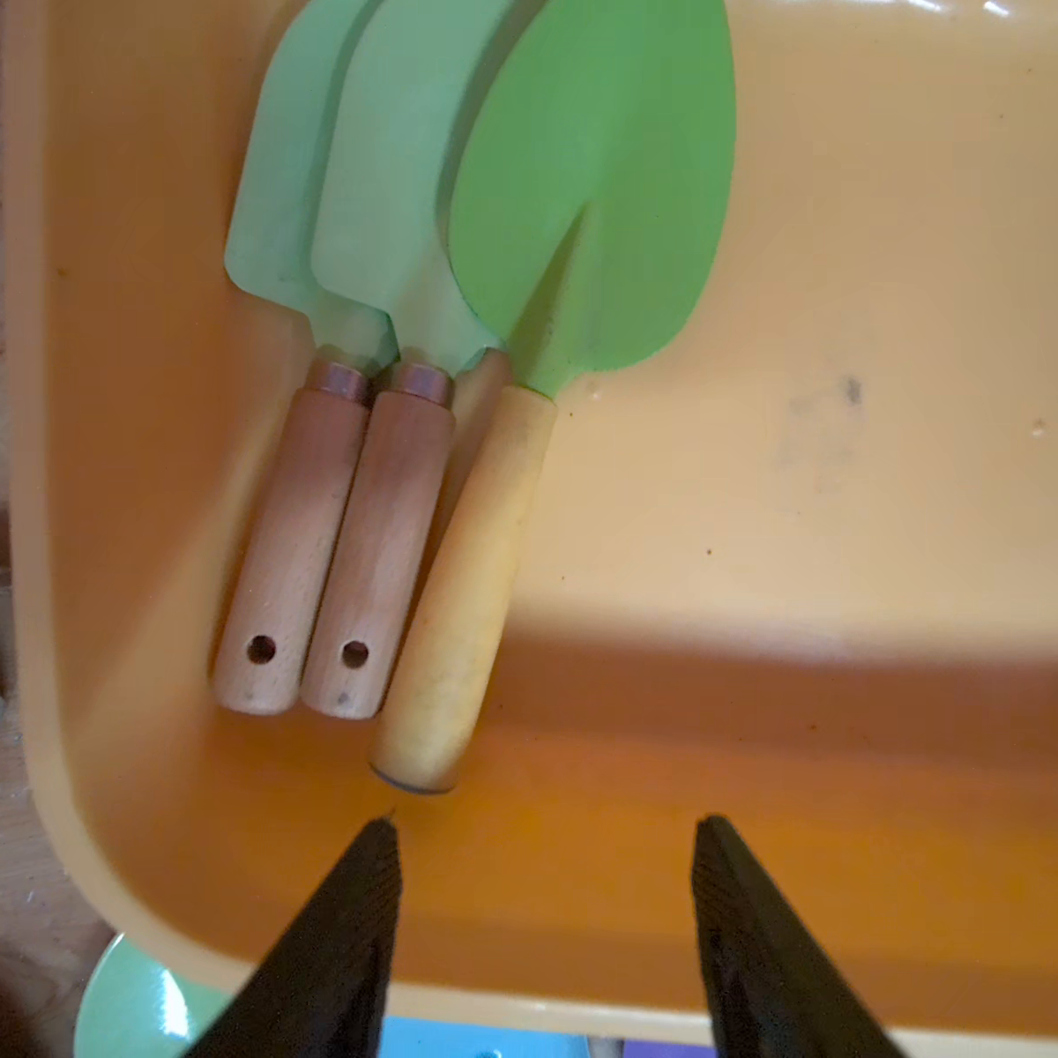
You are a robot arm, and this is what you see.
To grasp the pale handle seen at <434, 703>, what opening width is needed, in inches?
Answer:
Probably around 0.9 inches.
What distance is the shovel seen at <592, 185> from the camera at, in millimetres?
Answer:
Looks like 154 millimetres.
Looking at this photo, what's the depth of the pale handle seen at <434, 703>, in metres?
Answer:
Around 0.148 metres.
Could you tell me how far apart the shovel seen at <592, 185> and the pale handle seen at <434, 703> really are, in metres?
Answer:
Just about 0.130 metres.
